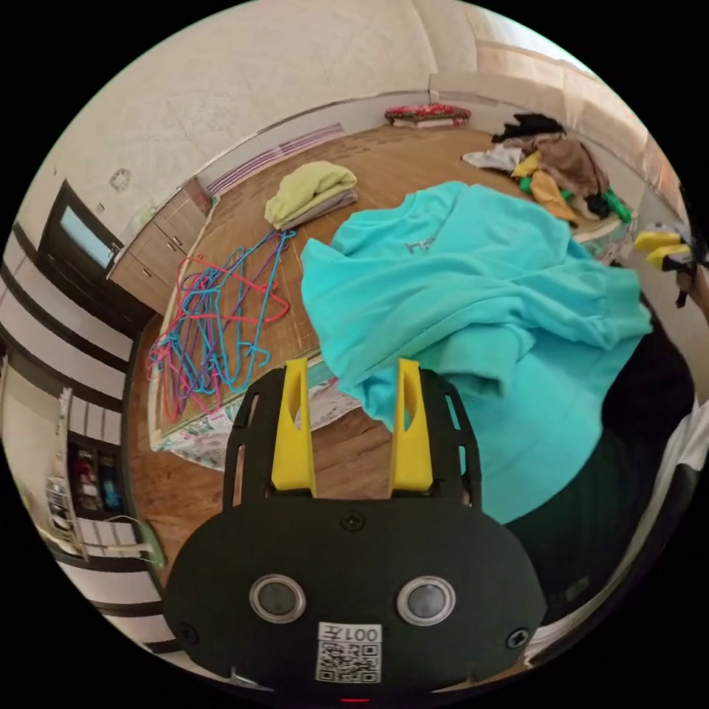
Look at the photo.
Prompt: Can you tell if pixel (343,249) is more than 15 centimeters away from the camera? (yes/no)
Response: Yes

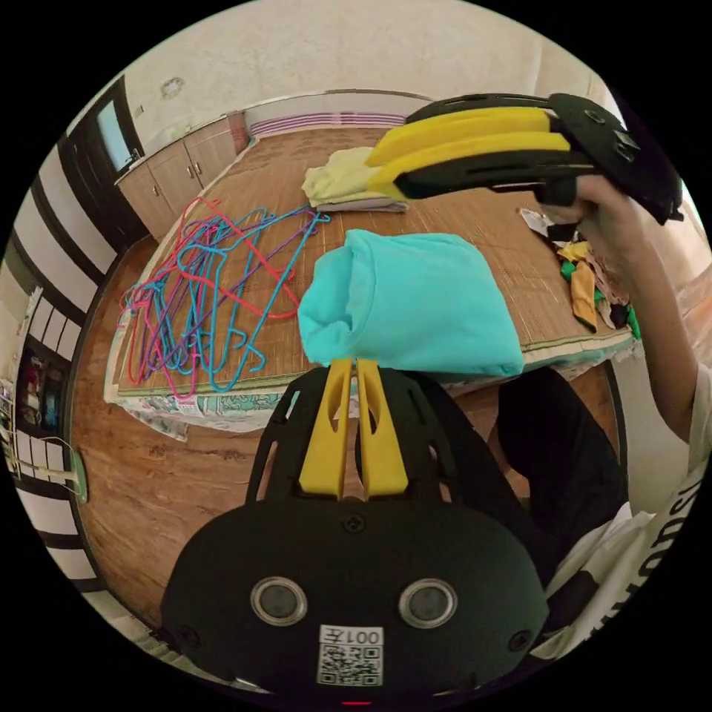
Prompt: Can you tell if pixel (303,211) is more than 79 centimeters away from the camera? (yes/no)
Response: No

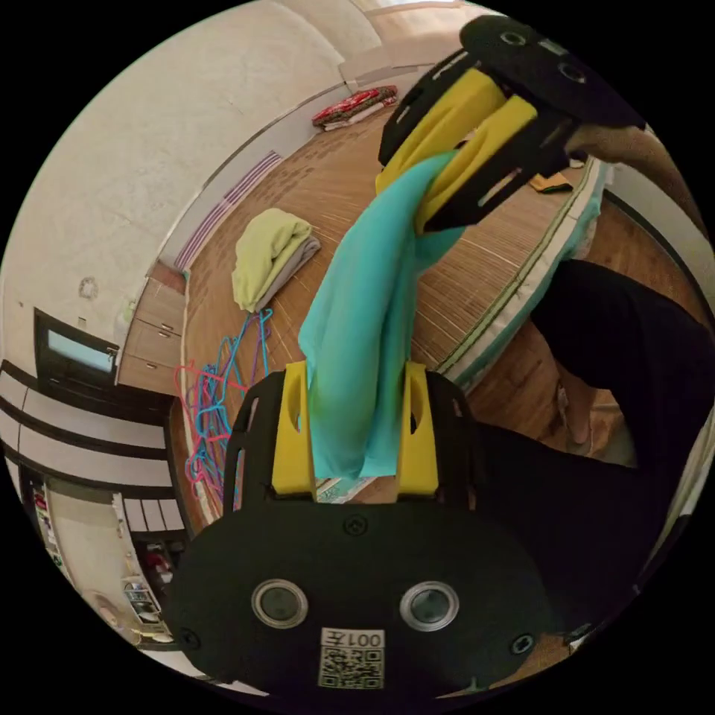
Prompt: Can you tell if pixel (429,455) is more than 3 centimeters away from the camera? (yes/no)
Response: Yes

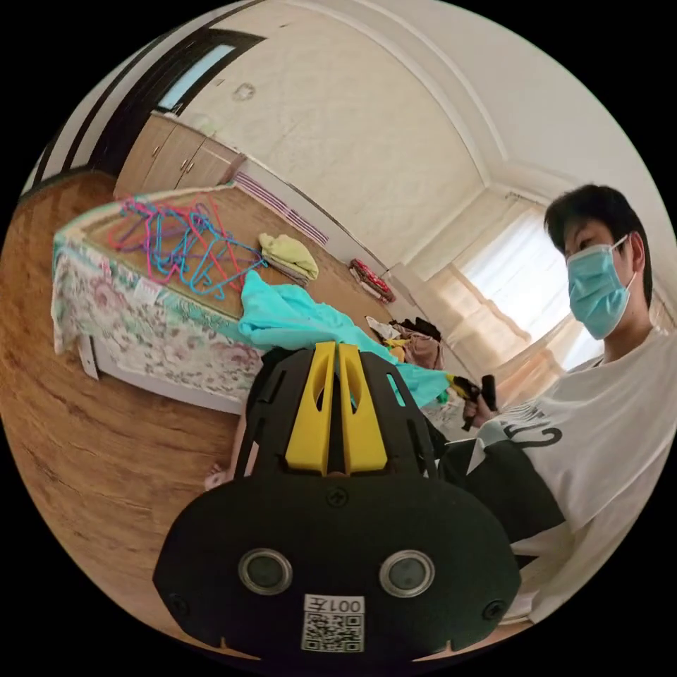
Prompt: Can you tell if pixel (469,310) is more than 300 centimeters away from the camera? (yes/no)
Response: No

